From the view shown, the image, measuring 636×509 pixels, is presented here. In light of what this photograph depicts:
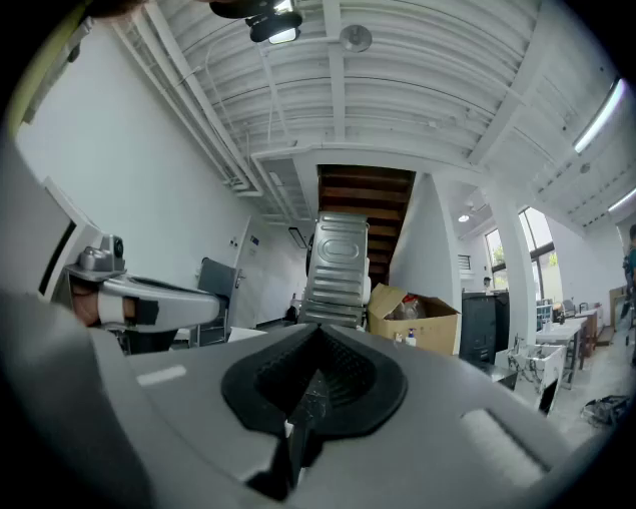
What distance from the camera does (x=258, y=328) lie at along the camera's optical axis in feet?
10.155

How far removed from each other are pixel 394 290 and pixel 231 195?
2.473 m

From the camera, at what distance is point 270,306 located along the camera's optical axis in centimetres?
361.7

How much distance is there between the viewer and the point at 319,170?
1.753m

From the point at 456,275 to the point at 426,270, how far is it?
44.0 centimetres

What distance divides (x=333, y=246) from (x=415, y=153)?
4.269 feet

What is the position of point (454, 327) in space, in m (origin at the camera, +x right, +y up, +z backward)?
(0.893, -0.483, -0.737)

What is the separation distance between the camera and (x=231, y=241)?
7.331ft

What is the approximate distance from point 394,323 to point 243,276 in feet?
8.292

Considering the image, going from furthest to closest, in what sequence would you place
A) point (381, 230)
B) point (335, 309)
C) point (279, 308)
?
point (279, 308) > point (381, 230) > point (335, 309)

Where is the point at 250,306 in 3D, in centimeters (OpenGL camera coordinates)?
(-135.1, -104.1, -283.2)

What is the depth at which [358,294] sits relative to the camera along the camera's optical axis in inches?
46.09

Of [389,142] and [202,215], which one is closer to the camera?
[389,142]

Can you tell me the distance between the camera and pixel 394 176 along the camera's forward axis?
1673mm

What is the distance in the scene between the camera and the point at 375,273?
8.796ft

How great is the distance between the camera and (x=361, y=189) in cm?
191.1

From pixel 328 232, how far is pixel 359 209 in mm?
989

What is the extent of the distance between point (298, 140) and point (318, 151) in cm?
29.9

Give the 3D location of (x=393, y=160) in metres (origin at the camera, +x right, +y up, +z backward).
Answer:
(0.806, 1.008, -1.371)

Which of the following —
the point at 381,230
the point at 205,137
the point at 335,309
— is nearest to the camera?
the point at 335,309

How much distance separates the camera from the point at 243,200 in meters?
2.376

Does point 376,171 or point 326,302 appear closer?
point 326,302

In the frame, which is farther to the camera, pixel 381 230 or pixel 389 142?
pixel 381 230
